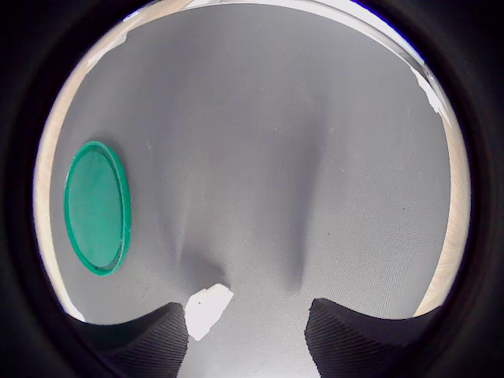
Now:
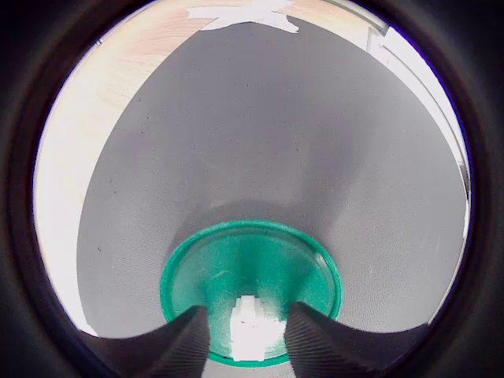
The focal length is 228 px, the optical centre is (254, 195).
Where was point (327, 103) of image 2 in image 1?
[122, 67]
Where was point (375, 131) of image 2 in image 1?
[150, 56]
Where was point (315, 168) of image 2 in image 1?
[107, 104]
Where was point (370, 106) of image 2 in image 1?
[152, 45]
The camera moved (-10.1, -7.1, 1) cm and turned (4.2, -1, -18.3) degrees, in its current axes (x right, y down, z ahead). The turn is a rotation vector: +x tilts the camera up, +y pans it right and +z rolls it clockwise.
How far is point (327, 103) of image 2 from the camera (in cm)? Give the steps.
Match in image 1: (122, 67)
Lens distortion: too large to triangulate
Depth: about 9.7 cm
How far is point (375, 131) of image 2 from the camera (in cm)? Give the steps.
Match in image 1: (150, 56)
Lens distortion: too large to triangulate
Depth: about 9.6 cm
